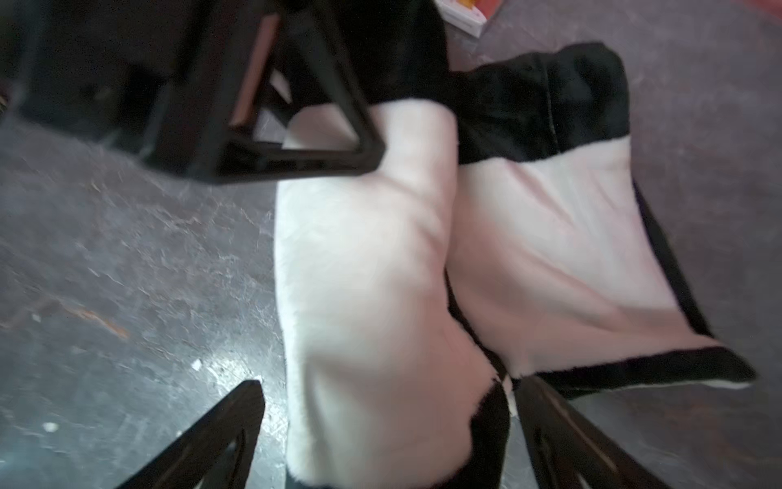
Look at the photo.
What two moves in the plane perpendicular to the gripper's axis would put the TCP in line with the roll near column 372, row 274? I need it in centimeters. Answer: left by 0.7 cm, up by 2.4 cm
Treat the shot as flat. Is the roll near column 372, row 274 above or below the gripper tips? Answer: above
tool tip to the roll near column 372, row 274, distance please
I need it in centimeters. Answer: 4.4 cm
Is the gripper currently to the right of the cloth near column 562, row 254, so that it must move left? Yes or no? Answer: no
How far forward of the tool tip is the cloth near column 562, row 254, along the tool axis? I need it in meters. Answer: 0.096 m
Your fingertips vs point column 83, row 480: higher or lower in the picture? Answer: higher
